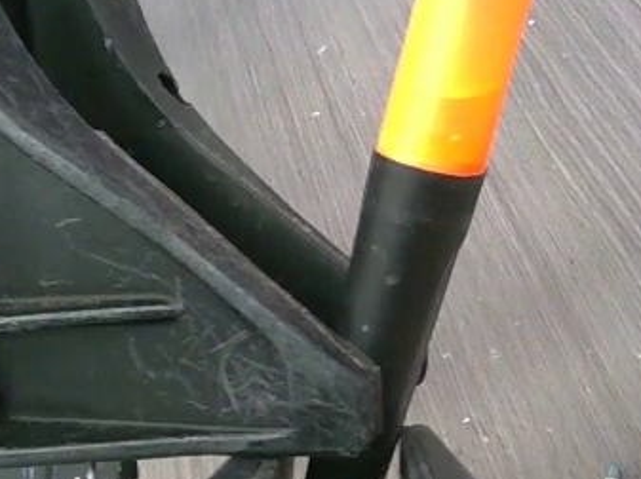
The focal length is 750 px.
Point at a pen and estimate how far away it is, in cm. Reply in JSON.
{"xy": [472, 2], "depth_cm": 9.5}
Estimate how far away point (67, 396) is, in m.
0.128
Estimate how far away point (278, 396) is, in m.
0.117
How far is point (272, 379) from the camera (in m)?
0.116
